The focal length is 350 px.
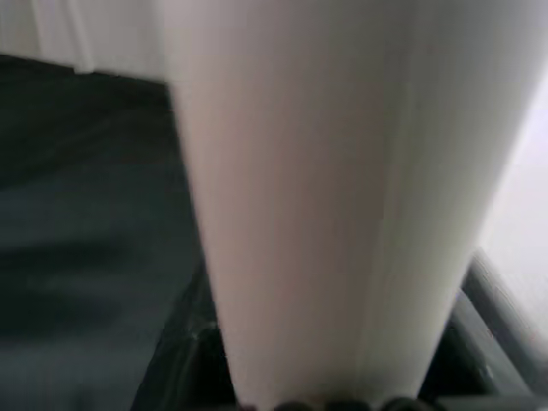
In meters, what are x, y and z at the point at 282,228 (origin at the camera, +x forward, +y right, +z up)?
(0.051, 0.002, -0.004)

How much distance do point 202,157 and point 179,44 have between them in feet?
0.049

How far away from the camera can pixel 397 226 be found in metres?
0.050

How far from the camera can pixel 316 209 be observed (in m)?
0.048

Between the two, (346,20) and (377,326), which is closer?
(346,20)

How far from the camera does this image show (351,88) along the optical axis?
0.042 meters

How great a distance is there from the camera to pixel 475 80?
4.3 centimetres

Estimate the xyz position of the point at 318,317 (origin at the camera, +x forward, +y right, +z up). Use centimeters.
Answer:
(5.8, 0.8, -2.0)

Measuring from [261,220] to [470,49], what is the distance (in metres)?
0.035

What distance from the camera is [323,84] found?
0.042m

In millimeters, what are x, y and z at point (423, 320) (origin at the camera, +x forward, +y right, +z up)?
(62, 27, -22)

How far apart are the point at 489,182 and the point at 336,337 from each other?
0.036m

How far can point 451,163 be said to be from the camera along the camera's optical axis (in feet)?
0.155

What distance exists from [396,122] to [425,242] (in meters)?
0.020

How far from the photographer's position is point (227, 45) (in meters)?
0.043

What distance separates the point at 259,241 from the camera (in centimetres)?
5.2

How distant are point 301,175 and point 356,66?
0.049 ft

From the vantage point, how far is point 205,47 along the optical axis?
43 millimetres
